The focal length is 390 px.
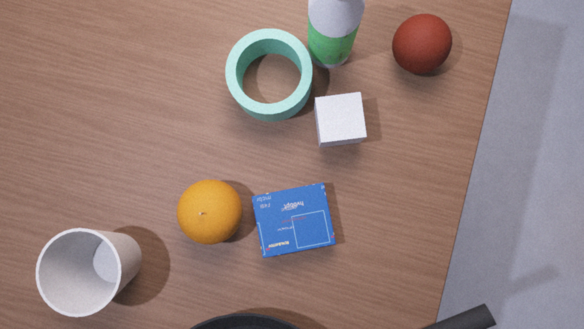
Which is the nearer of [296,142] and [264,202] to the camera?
[264,202]

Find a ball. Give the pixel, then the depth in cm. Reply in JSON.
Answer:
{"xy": [422, 43], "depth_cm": 42.1}

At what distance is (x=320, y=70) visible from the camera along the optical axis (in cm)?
48.7

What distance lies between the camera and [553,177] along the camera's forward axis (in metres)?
1.363

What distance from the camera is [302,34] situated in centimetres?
49.1

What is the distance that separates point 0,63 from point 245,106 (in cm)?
33.7

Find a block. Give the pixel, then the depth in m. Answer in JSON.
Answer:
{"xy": [339, 119], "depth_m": 0.430}

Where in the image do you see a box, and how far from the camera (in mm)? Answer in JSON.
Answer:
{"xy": [293, 220], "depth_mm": 446}

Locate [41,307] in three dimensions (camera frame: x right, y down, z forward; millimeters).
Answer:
(-309, 176, 477)

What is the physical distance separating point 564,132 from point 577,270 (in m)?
0.483

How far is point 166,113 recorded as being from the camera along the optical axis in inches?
19.27

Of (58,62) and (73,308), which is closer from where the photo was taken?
(73,308)

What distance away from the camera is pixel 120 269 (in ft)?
1.296

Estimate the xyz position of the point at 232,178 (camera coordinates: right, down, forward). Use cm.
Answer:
(-7.4, 1.7, 48.1)

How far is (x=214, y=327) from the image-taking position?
1.459 feet

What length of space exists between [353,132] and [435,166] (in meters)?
0.123

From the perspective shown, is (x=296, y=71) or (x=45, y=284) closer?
(x=45, y=284)

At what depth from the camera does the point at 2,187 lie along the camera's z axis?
1.605ft

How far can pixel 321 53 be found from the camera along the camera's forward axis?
17.36 inches

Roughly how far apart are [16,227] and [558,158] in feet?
5.130

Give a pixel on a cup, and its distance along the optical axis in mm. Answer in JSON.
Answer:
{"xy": [85, 269], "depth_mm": 460}
